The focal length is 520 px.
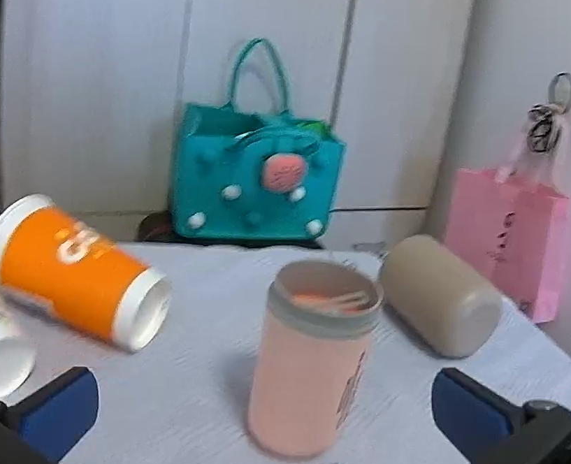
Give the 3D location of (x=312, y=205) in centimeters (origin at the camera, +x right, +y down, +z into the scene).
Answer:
(5.2, -5.0, 99.6)

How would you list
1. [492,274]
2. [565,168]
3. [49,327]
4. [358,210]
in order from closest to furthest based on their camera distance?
[49,327] → [565,168] → [492,274] → [358,210]

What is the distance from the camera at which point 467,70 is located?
1.27 metres

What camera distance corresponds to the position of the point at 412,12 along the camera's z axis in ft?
3.70

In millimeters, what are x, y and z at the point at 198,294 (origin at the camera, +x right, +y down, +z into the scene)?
(-79, 56, 464)

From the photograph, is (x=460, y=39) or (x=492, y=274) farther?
(x=460, y=39)

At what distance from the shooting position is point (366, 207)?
133.4cm

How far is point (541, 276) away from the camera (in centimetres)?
93.4

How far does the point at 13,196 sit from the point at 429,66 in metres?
1.00

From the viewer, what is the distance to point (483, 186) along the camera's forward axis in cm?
110.1

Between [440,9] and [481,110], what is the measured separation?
0.896ft

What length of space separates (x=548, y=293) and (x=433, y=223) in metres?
0.48

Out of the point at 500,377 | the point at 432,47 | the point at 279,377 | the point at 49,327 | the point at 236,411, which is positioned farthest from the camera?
the point at 432,47

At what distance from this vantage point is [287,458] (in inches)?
11.97

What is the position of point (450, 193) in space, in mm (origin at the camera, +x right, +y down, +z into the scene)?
(436, -103, 1328)

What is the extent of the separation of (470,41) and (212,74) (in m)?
0.70

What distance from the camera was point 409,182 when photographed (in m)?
1.35

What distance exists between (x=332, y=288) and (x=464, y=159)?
111.1 centimetres

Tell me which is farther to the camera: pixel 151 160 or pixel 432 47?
pixel 432 47

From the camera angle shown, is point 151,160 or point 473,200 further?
point 473,200

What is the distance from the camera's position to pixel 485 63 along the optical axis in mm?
1207

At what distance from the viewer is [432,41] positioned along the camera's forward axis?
118.6cm

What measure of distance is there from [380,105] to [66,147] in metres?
0.72
